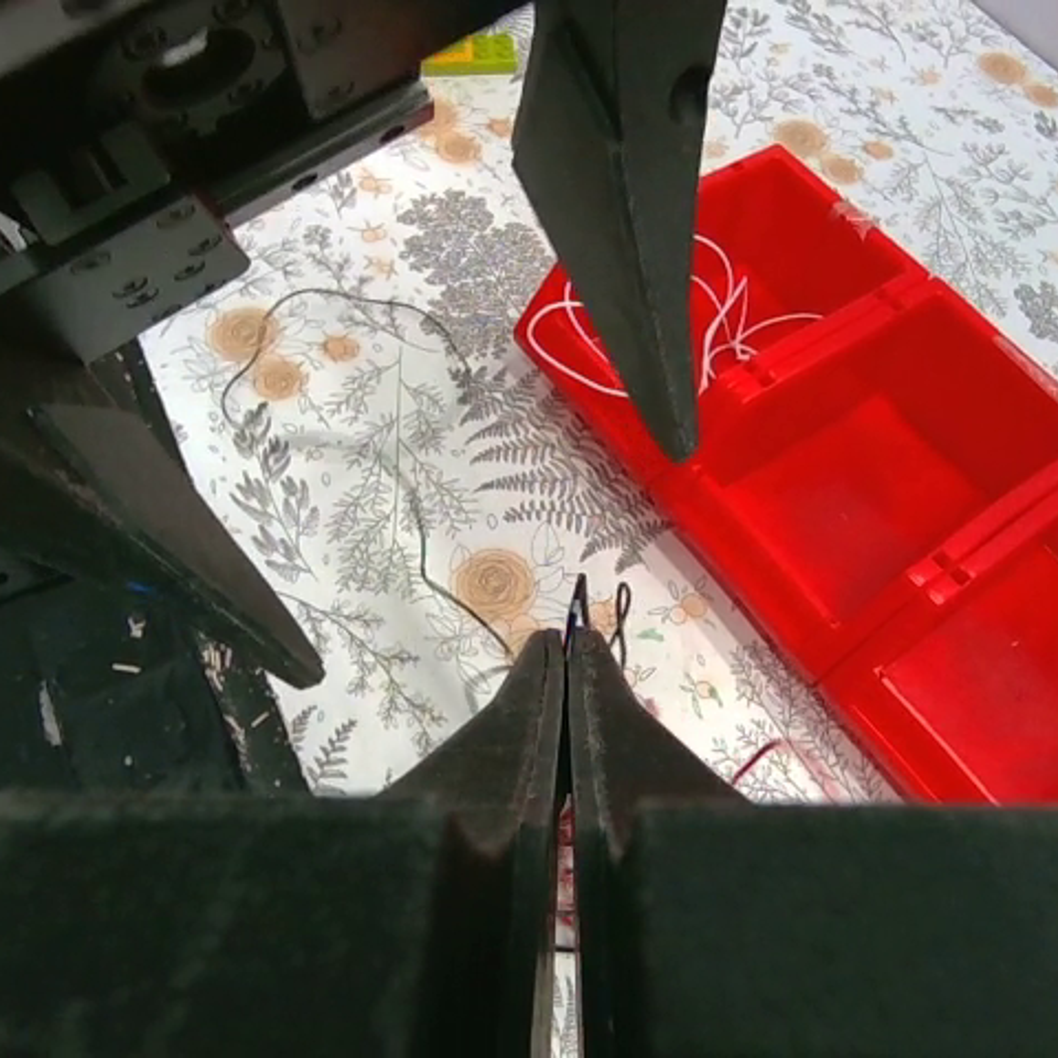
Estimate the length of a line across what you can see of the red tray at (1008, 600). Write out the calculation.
Actual size ≈ 18.2 cm
Edge pixels: (778, 644), (1035, 368)
Apparent size = √((1035 − 778)² + (644 − 368)²) = 377 px
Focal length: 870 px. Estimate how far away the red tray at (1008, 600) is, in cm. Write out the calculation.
Distance = focal length × actual size ÷ apparent size = 870 × 18.2 ÷ 377 = 42.0 cm
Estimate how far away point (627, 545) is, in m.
0.442
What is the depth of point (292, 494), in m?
0.444
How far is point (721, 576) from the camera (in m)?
0.407
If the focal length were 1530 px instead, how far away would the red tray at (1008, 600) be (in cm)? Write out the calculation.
Distance = focal length × actual size ÷ apparent size = 1530 × 18.2 ÷ 377 = 73.9 cm
